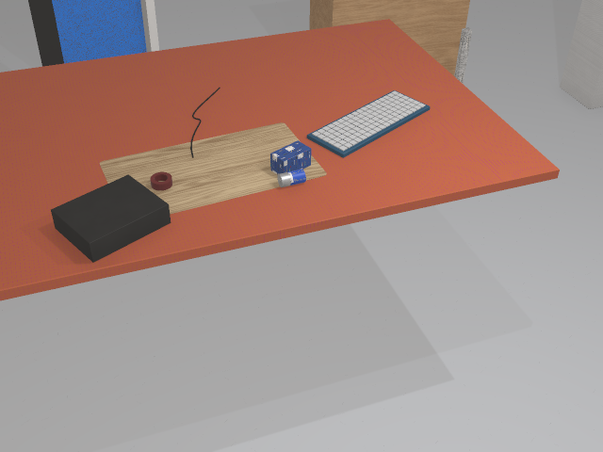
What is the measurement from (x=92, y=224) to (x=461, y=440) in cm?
139.1

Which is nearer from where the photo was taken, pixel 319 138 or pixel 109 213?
pixel 109 213

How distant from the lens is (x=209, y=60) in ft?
7.537

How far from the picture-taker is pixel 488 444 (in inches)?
91.43

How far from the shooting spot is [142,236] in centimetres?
161.8

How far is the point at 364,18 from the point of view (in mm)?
3655

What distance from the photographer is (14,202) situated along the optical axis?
171.0 centimetres

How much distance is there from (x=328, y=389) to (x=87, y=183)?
1.132 metres

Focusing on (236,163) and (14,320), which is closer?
(236,163)

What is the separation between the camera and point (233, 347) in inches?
103.22

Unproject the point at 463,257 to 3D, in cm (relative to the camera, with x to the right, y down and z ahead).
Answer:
(65.8, 12.8, 302.5)

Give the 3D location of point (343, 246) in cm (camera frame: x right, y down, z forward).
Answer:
(17.3, 8.4, 306.7)

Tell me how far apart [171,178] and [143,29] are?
103.03 inches

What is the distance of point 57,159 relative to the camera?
1.853 meters

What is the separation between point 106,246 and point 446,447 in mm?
1314

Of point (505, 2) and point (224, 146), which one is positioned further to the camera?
point (505, 2)

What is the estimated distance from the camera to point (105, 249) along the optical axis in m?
1.556
